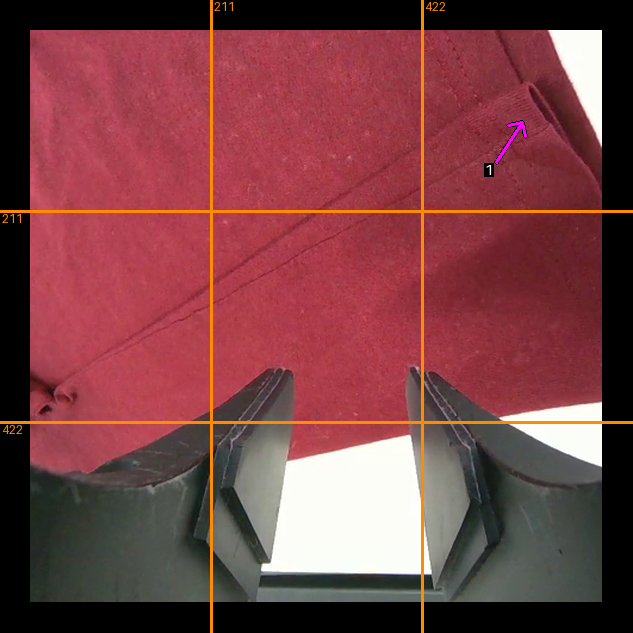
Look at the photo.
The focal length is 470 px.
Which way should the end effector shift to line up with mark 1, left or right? right
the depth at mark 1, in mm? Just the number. 138
